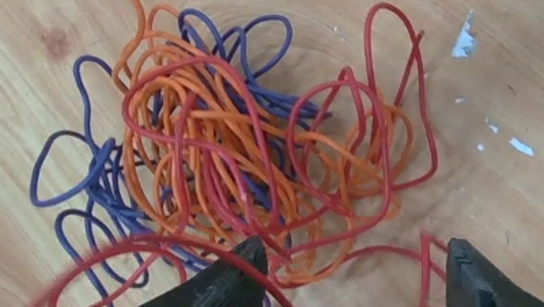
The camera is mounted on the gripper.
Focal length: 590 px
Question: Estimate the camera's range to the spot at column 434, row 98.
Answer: The spot at column 434, row 98 sits about 19.8 centimetres away.

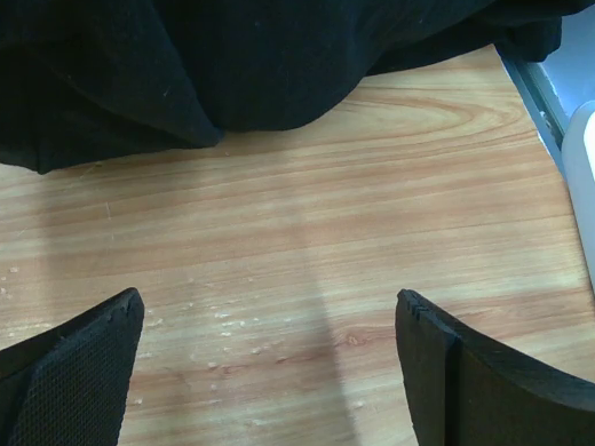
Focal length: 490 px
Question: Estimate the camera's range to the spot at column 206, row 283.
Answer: The spot at column 206, row 283 sits about 20.5 centimetres away.

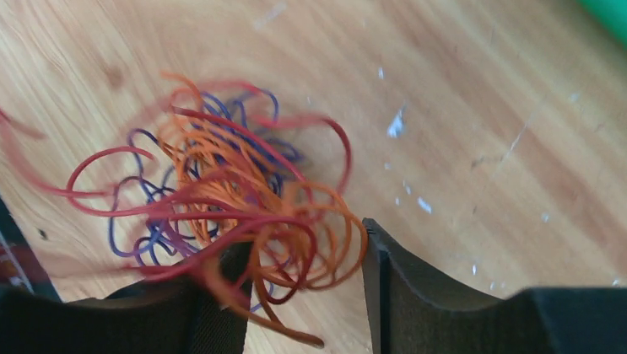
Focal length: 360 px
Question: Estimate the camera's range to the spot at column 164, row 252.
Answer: The spot at column 164, row 252 sits about 21.4 centimetres away.

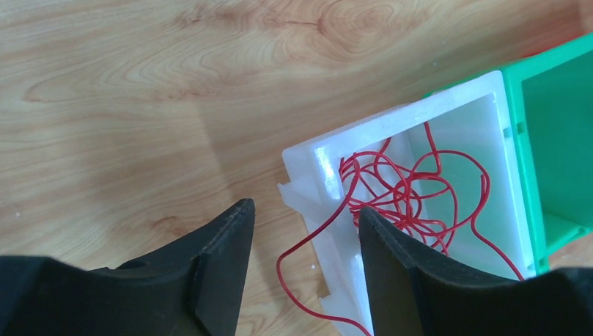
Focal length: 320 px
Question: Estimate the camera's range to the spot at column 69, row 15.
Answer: The spot at column 69, row 15 sits about 16.2 centimetres away.

